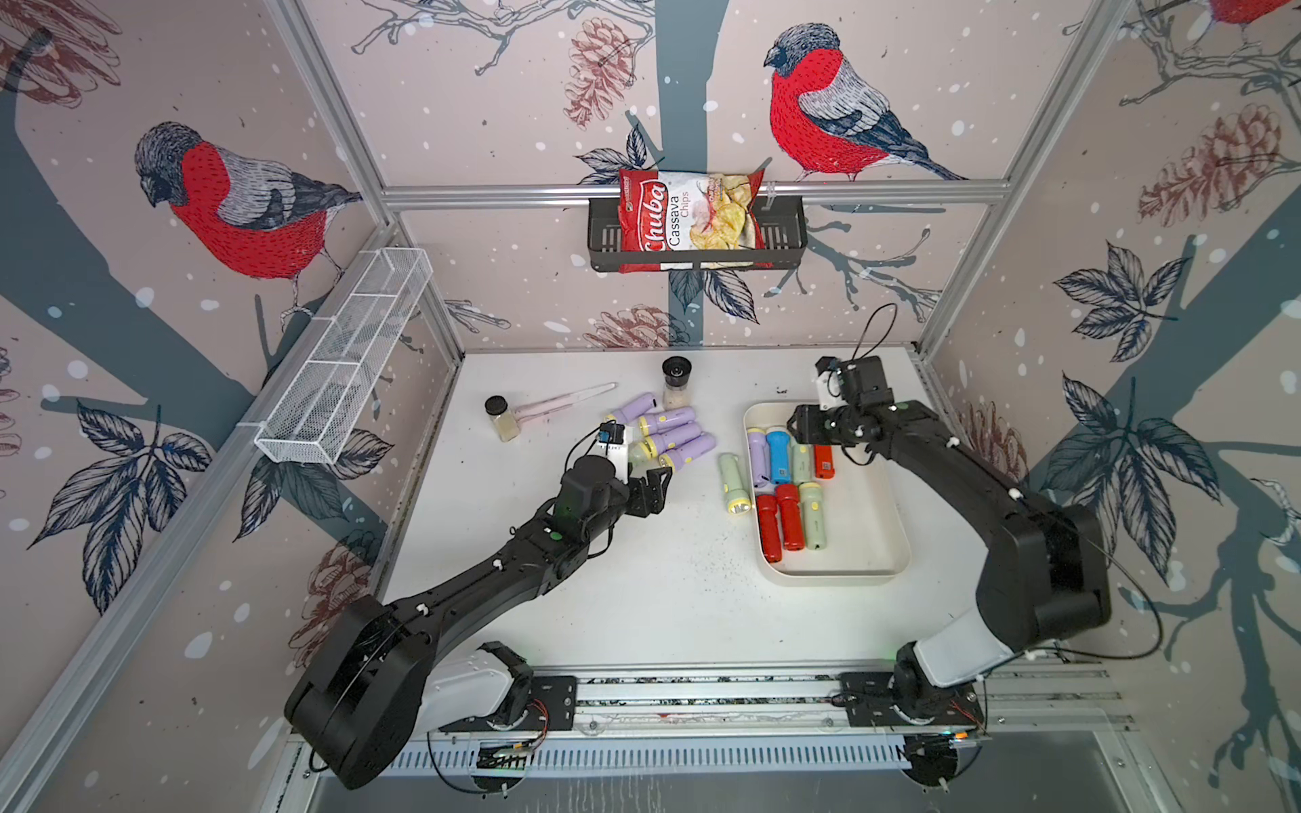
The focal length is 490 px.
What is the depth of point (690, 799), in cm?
67.8
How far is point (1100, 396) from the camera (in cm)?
76.3
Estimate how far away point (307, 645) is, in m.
0.77
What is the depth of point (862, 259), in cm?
109.5
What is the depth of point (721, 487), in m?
0.97
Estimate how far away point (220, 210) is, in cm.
63.9
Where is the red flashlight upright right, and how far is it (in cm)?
(767, 506), 91.8 cm
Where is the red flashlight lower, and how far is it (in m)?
(789, 494), 0.944 m
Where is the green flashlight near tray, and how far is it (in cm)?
(735, 482), 96.5 cm
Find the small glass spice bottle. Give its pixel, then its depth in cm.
(497, 406), 99.7 cm
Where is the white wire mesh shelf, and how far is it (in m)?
(311, 423), 0.707 m
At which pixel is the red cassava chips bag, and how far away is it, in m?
(658, 210), 0.886 m
